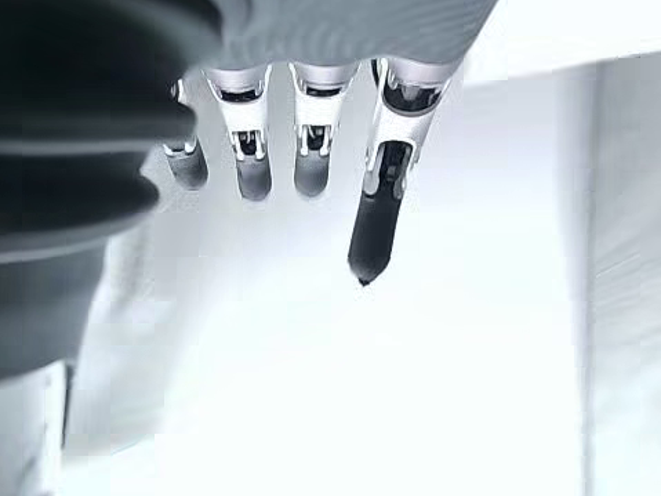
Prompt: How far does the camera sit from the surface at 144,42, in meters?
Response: Approximately 0.044 meters.

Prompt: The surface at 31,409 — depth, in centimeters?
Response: Approximately 5.6 centimeters.

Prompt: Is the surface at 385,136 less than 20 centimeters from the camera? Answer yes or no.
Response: Yes.

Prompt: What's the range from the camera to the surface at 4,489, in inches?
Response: Approximately 2.3 inches.

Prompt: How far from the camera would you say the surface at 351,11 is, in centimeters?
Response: Approximately 8.1 centimeters.

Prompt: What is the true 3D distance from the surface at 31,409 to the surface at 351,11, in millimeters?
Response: Approximately 84 millimeters.

